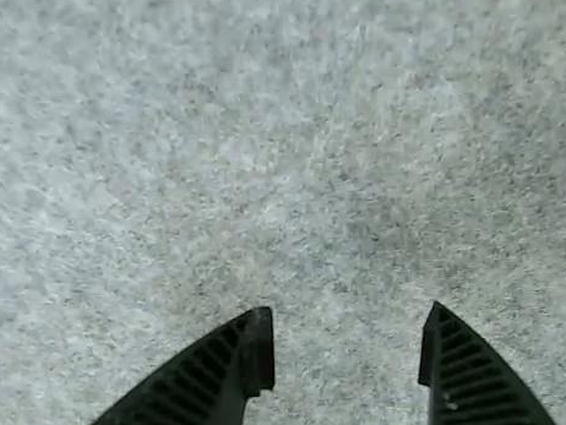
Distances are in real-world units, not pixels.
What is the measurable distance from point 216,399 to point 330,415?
102 mm

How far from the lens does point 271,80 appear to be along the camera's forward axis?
0.14 m

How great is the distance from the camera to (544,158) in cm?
14.9

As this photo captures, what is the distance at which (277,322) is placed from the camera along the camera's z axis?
17.2 centimetres

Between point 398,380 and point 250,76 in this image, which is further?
point 398,380

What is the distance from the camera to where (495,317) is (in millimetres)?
173

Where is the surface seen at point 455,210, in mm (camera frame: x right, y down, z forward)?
(48, -1, 156)

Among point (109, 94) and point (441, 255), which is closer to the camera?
point (109, 94)

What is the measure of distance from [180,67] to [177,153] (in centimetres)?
2.2

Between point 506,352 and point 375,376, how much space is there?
0.142 feet

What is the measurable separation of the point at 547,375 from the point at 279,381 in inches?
3.53

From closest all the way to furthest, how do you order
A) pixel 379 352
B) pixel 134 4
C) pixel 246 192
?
1. pixel 134 4
2. pixel 246 192
3. pixel 379 352

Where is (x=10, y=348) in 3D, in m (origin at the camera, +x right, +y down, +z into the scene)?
(-0.085, 0.043, 0.175)

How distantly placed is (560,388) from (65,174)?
0.17 meters

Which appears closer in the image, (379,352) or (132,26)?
(132,26)

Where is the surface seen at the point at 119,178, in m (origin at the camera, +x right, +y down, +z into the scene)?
(-0.043, -0.009, 0.150)

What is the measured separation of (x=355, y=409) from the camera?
0.19 m

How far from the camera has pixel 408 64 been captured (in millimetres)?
137

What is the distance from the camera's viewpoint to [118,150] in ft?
0.48

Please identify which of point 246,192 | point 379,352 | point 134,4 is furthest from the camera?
point 379,352

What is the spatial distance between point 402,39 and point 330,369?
0.10 meters

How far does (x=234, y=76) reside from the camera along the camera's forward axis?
13.8 cm

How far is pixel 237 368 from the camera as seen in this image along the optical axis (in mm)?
112
